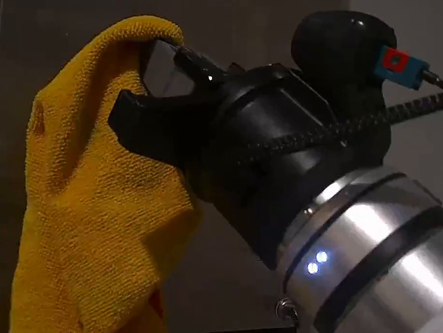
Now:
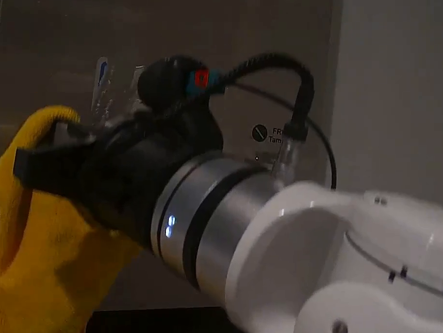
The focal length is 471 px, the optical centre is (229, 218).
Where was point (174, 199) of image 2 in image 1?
moved
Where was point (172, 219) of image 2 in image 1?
moved
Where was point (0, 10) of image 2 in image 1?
[0, 27]
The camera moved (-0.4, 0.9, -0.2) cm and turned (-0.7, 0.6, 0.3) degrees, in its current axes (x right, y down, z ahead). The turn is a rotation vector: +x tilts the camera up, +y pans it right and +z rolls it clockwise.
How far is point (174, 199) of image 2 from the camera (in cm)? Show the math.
Same point in image 1: it moved, so can't triangulate
Depth ≈ 23.1 cm
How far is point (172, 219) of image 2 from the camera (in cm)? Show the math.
Same point in image 1: it moved, so can't triangulate
Depth ≈ 22.9 cm
